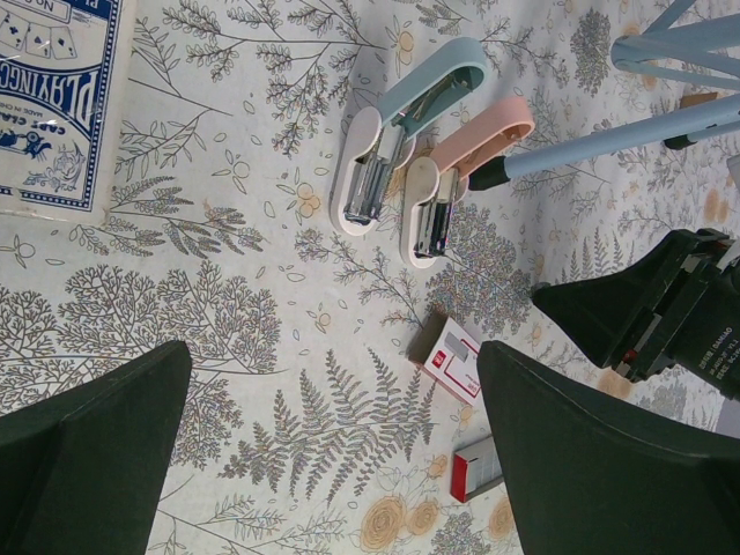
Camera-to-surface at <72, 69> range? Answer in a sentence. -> The camera is separated from the surface at <72, 69> by 17.0 centimetres.
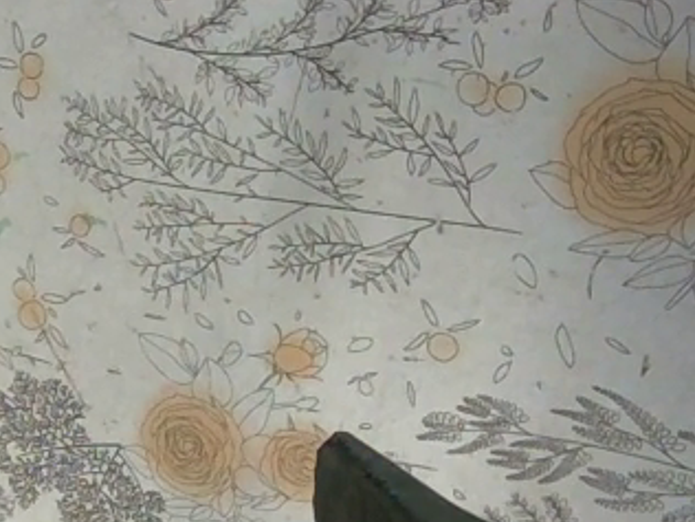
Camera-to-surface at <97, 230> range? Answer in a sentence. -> The camera is separated from the surface at <97, 230> by 33.2 centimetres.
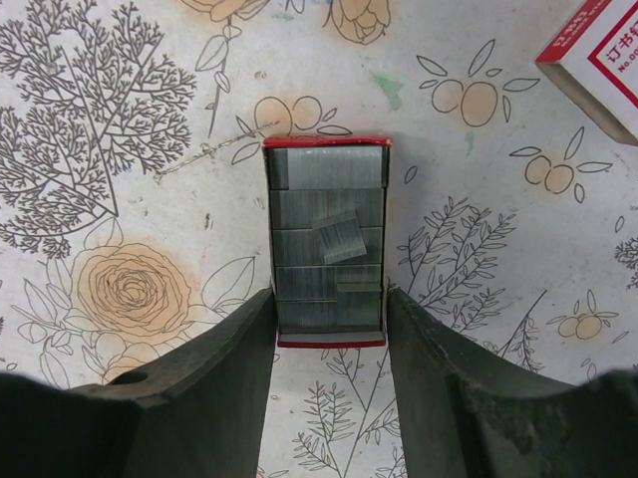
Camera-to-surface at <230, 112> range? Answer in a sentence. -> The camera is separated from the surface at <230, 112> by 12.8 centimetres.
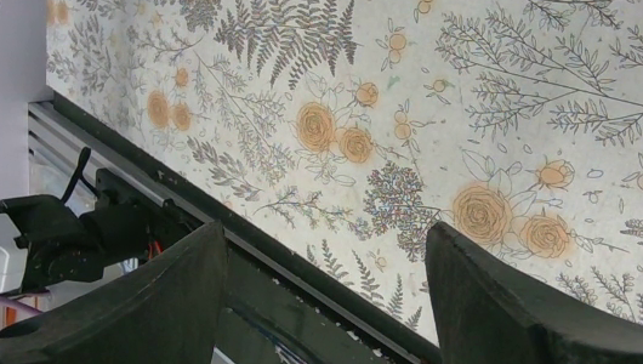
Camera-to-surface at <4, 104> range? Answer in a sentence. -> The camera is separated from the surface at <4, 104> by 73.1 centimetres.
